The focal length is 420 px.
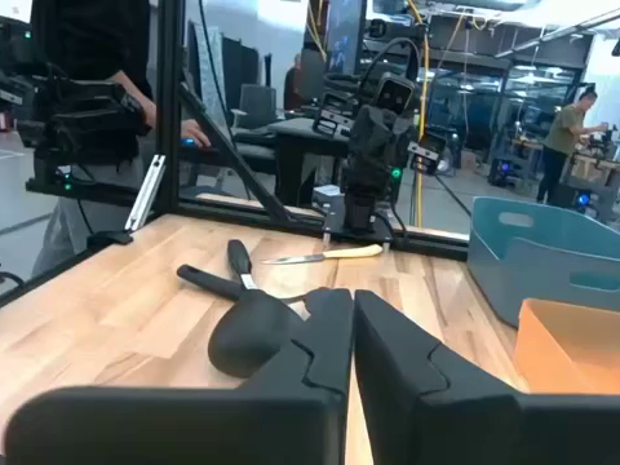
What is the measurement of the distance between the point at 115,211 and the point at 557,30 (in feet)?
19.435

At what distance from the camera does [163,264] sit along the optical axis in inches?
22.75

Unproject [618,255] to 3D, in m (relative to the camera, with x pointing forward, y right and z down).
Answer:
(0.559, 0.422, 0.031)

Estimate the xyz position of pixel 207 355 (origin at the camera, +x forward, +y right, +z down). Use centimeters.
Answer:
(39.8, -9.7, 11.7)

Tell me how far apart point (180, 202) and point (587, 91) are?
5708 millimetres

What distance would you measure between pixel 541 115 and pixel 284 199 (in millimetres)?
5261

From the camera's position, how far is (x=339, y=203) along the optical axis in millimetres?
821

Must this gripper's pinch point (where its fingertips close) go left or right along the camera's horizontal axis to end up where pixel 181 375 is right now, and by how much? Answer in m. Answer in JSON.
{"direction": "left", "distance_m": 0.125}

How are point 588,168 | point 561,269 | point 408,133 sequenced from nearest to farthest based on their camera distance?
point 561,269, point 408,133, point 588,168

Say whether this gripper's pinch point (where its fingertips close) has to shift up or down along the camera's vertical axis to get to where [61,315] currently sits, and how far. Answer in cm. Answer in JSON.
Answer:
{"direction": "down", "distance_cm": 6.6}

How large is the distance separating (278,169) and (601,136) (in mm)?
5177

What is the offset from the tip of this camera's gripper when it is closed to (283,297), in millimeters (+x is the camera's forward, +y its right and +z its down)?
(421, -46, 63)

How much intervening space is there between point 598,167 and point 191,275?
5499 mm

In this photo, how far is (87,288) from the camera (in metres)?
0.491

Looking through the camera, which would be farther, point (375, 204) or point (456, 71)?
point (456, 71)

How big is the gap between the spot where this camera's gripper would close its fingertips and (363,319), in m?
0.023

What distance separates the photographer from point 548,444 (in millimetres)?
34

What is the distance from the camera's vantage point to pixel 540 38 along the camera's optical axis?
5078mm

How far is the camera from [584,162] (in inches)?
190.84

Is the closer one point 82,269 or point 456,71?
point 82,269

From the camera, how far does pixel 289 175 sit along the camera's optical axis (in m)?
1.238

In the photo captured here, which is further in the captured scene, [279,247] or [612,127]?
[612,127]

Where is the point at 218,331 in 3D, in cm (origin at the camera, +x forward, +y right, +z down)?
(38.3, -8.3, 9.0)

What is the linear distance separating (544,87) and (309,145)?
526.8cm

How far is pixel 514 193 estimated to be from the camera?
217.92 inches

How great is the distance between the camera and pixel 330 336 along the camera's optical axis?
7.6 centimetres

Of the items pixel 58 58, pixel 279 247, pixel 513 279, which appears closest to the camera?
pixel 513 279
